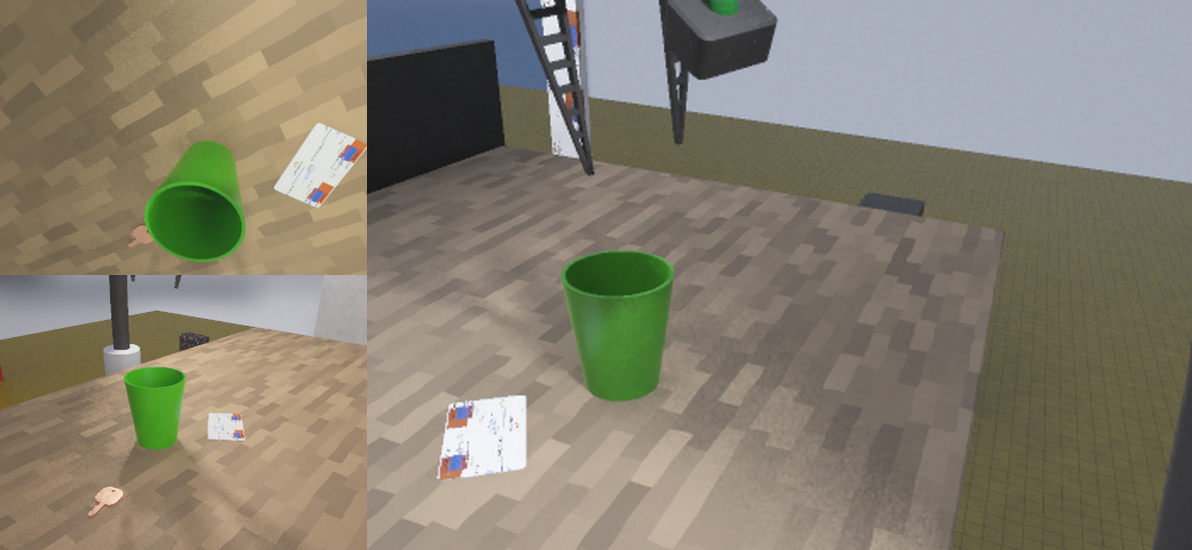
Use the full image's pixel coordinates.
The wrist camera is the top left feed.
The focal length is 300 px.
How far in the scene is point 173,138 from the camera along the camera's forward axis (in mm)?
320

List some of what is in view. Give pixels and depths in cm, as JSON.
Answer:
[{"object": "key", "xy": [140, 235], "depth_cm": 38.7}, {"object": "cup", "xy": [197, 208], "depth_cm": 30.5}, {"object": "card", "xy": [319, 164], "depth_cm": 29.8}]

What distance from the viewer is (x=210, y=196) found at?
1.046ft

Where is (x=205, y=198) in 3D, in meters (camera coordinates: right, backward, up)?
(0.024, -0.318, -0.065)

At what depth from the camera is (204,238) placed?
273 mm

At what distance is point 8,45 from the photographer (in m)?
0.312

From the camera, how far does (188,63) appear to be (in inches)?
11.14

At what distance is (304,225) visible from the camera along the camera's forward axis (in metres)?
0.334

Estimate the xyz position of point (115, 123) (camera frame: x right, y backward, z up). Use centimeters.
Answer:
(-7.3, -32.7, 1.4)

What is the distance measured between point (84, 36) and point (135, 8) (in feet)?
0.190

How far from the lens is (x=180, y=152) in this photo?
12.80 inches

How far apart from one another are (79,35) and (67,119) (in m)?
0.094

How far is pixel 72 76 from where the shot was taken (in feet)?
1.028

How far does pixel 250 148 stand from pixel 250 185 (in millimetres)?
45
